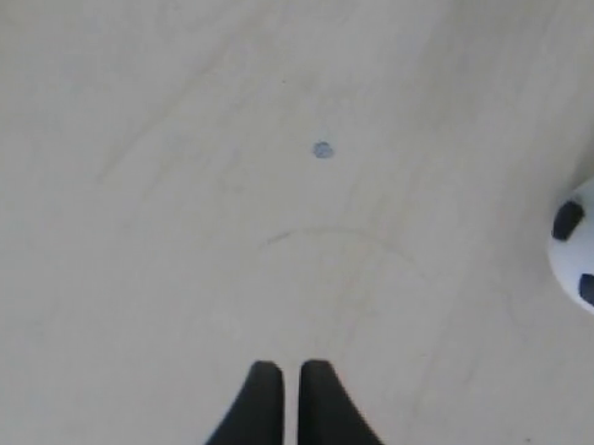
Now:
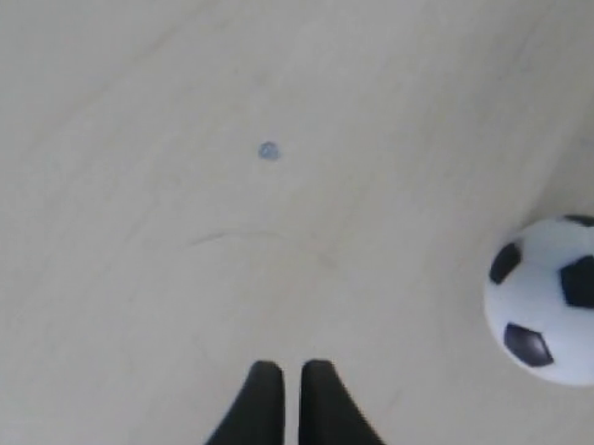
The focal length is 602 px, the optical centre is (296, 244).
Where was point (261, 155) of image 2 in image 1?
[316, 154]
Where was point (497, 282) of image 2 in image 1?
[563, 239]
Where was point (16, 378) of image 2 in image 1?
[105, 403]
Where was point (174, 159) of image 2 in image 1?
[235, 170]
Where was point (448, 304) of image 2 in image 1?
[510, 272]
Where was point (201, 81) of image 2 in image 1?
[253, 93]
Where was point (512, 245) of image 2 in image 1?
[570, 203]
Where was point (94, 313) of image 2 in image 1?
[174, 329]
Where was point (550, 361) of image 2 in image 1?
out of view
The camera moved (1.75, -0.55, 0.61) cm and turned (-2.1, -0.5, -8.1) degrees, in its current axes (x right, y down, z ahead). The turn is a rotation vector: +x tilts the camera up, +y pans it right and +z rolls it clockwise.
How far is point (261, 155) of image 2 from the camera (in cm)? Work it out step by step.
In image 1: (316, 154)
Lens distortion: small
Without the rotation = (316, 154) rotated by (2.1, 0.5, 8.1) degrees = (336, 135)
Parallax in x = 336 − 261 = 75 px
Pixels from centre = 336 − 296 = 40 px
Depth = (focal length × move right − pixels from centre × move ahead) ÷ parallax = (602 × 1.75 − 40 × 0.61) ÷ 75 = (1053.5 − 24.4) ÷ 75 = 1029.1 ÷ 75 = 13.7 cm
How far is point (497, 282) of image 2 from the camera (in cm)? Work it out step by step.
In image 1: (563, 239)
Lens distortion: small
Without the rotation = (563, 239) rotated by (2.1, 0.5, 8.1) degrees = (569, 255)
Parallax in x = 569 − 497 = 72 px
Pixels from centre = 569 − 296 = 273 px
Depth = (focal length × move right − pixels from centre × move ahead) ÷ parallax = (602 × 1.75 − 273 × 0.61) ÷ 72 = (1053.5 − 166.53) ÷ 72 = 886.97 ÷ 72 = 12.3 cm
